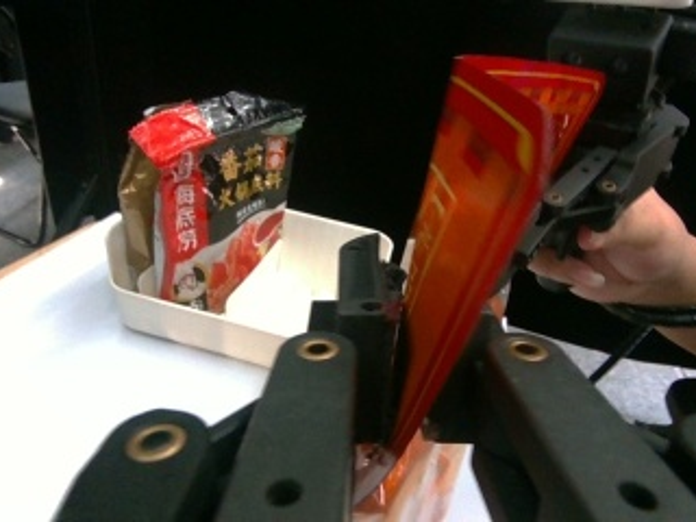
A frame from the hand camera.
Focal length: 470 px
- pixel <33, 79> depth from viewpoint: 122 centimetres
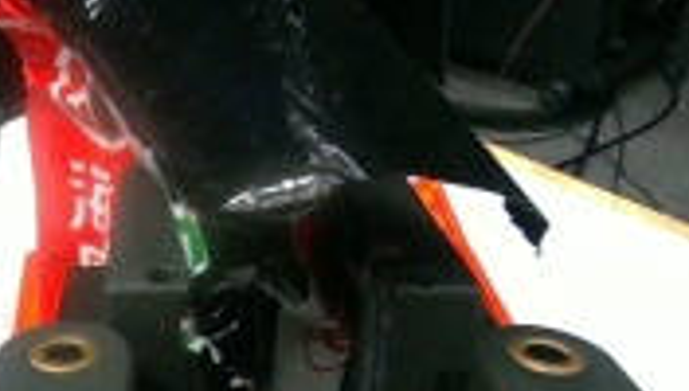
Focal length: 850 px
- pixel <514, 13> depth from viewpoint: 168 centimetres
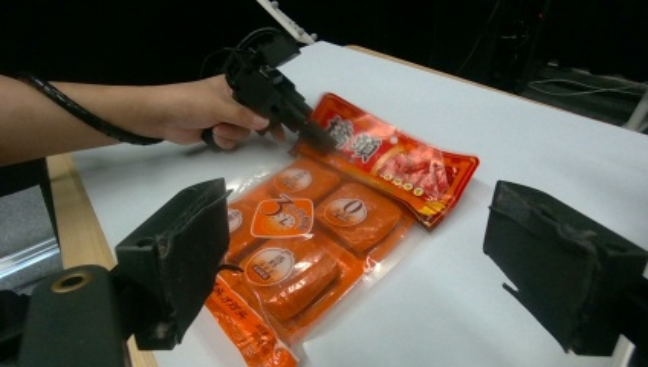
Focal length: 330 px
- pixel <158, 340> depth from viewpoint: 7 centimetres
